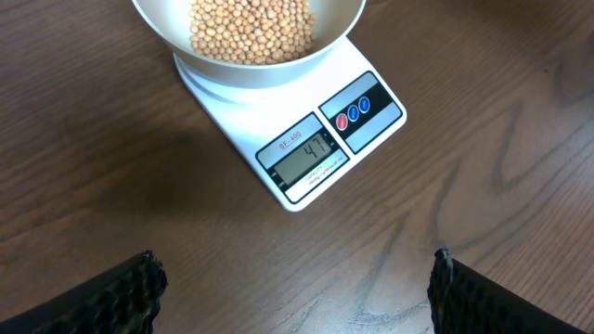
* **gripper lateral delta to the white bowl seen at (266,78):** Left: 2.2 cm
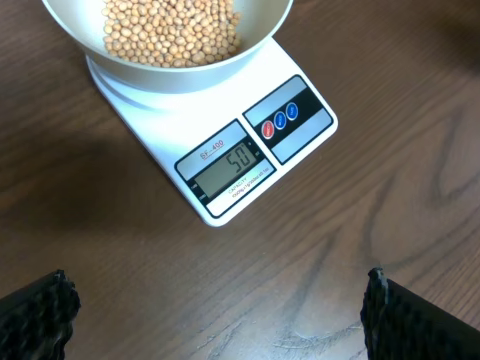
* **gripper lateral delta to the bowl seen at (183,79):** Left: 2.4 cm
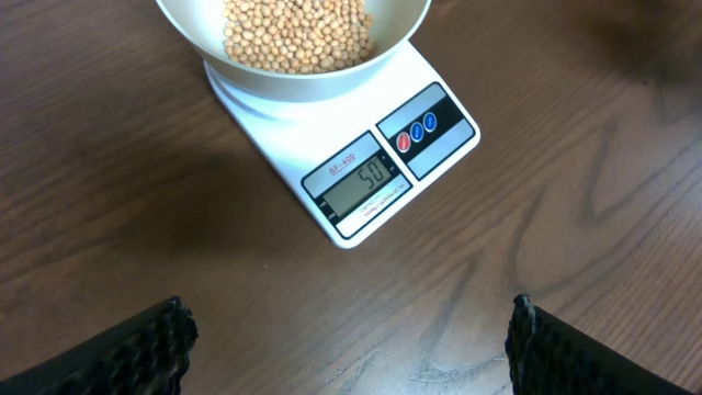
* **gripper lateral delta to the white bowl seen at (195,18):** Left: 10.6 cm
